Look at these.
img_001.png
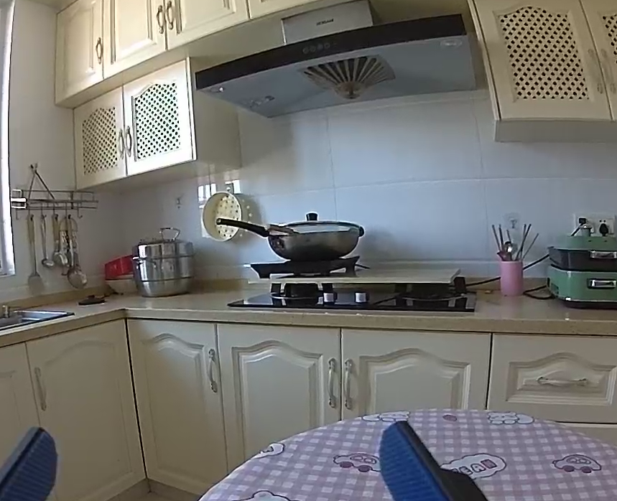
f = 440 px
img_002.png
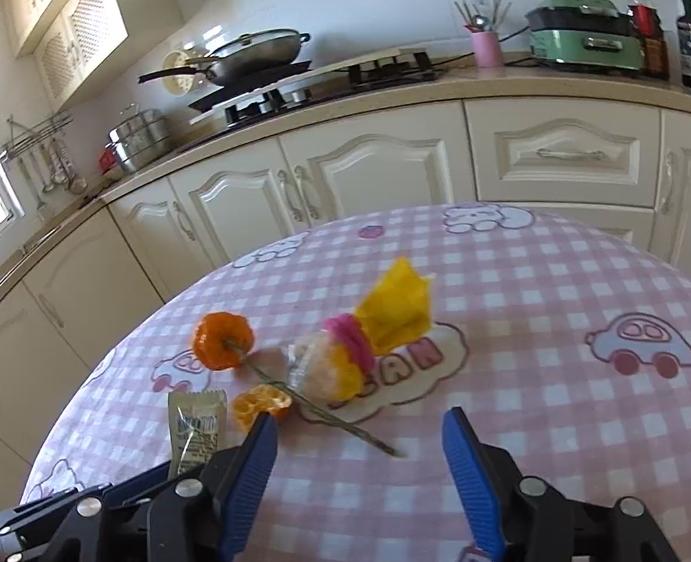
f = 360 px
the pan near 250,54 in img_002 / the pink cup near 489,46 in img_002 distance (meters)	0.66
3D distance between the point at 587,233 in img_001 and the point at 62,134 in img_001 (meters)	2.20
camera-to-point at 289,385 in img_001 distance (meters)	1.23
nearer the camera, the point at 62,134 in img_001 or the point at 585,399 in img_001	point at 585,399 in img_001
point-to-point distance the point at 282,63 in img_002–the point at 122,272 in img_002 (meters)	0.92
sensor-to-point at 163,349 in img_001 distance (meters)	1.42
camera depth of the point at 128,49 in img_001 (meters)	1.61
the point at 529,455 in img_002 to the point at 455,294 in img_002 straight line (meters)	0.11
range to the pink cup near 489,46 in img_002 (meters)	0.79
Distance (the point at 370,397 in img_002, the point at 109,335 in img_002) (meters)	1.28
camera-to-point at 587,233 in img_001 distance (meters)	1.15
